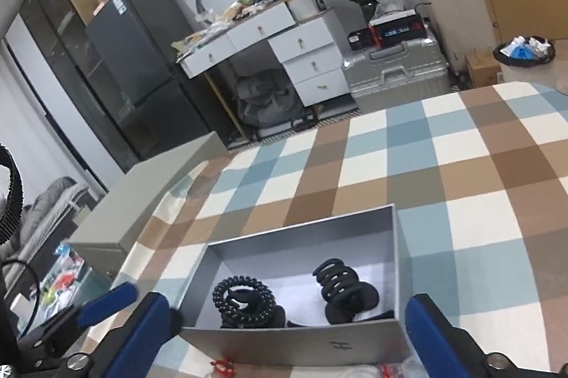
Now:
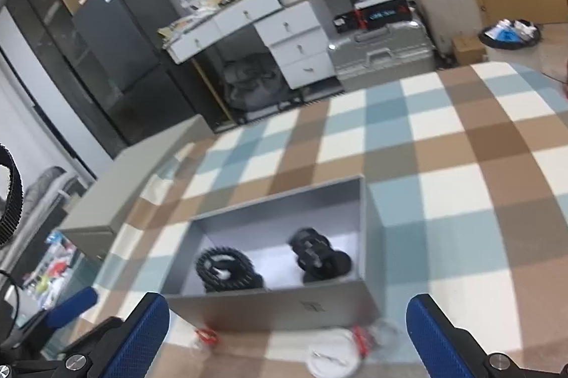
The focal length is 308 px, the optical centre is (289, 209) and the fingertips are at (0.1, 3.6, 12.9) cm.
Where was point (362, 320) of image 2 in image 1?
[390, 358]
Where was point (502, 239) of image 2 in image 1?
[532, 271]
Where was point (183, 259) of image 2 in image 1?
[199, 285]
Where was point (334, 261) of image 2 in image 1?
[362, 294]
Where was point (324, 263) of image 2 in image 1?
[351, 297]
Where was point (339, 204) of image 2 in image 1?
[369, 234]
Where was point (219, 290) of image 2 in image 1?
[239, 324]
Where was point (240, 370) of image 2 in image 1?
out of view
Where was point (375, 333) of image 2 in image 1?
[403, 371]
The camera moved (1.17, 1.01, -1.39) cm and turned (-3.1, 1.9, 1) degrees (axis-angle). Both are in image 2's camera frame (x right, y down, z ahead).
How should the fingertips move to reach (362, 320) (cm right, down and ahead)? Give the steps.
Same point in image 1: (390, 358)
Lens distortion: too large to triangulate
Depth by eye ≈ 19.7 cm
Right of the camera ≈ 5.0 cm
Down from the camera ≈ 7.6 cm
From the fingertips = (right, down, depth) − fingertips = (5.0, 7.6, 19.7) − (0.1, 3.6, 12.9) = (4.9, 4.0, 6.8) cm
If I closed now, would that point be between the fingertips? no
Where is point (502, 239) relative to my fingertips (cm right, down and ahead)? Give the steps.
Same point in image 1: (532, 271)
Lens distortion: too large to triangulate
Depth by eye ≈ 19.5 cm
Right of the camera ≈ 16.4 cm
Down from the camera ≈ 2.3 cm
From the fingertips = (right, down, depth) − fingertips = (16.4, 2.3, 19.5) − (0.1, 3.6, 12.9) = (16.3, -1.3, 6.6) cm
If I closed now, would that point be between the fingertips? no
